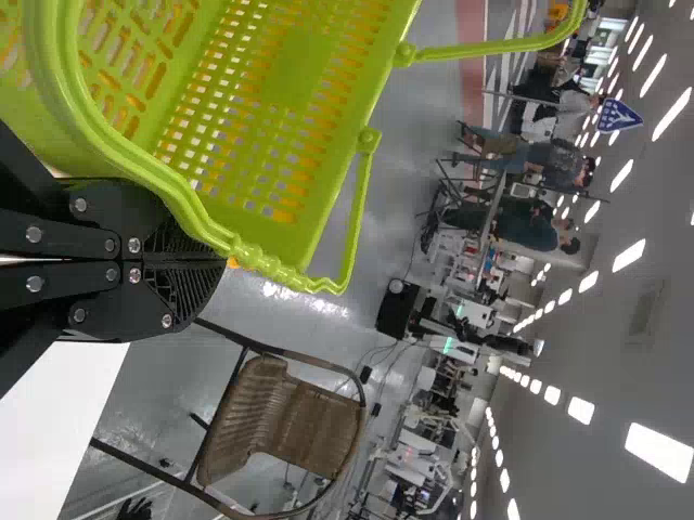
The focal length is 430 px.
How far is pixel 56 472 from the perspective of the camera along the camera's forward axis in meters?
0.447

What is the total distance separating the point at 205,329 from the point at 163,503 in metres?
0.721

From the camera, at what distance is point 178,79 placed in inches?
15.08

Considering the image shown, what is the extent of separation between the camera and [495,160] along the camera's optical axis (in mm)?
5151

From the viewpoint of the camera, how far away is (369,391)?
5106mm

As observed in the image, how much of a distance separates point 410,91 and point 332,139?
3.171m

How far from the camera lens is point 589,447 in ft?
16.386

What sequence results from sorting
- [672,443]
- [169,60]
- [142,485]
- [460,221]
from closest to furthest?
[169,60]
[142,485]
[672,443]
[460,221]

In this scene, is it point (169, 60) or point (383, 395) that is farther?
point (383, 395)

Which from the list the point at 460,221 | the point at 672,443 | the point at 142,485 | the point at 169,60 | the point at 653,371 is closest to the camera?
the point at 169,60

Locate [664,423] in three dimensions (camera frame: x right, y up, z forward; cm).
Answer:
(268.9, -143.1, 364.4)

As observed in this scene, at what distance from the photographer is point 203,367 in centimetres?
187.2

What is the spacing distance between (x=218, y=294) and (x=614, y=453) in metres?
4.530

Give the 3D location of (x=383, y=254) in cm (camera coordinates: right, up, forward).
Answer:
(28.5, 3.2, 388.6)

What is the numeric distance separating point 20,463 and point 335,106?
17.61 inches

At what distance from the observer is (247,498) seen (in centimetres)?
283.3

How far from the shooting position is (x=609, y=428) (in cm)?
466.3

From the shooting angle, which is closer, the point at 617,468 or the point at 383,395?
the point at 617,468

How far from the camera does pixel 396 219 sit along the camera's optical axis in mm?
3954

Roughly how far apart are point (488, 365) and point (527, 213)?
4.654m

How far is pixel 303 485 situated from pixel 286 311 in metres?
2.326

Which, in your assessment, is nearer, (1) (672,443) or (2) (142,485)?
(2) (142,485)

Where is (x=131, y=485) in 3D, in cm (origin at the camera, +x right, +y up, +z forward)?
(-85.4, -89.0, 164.3)
